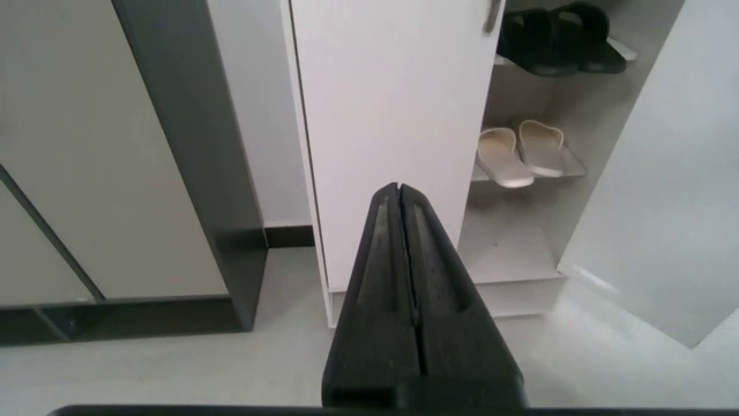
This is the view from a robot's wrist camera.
For the spot at pixel (327, 255) versus the spot at pixel (634, 332), closer to the camera is the spot at pixel (327, 255).
In camera coordinates, the spot at pixel (325, 61) has a depth of 42.9 centimeters.
Of the spot at pixel (579, 325) and the spot at pixel (256, 399), the one in front from the camera's view is the spot at pixel (256, 399).
From the lens, the spot at pixel (667, 353) is about 72.9 centimeters away.
The depth of the spot at pixel (554, 98) is 71.1 centimeters.
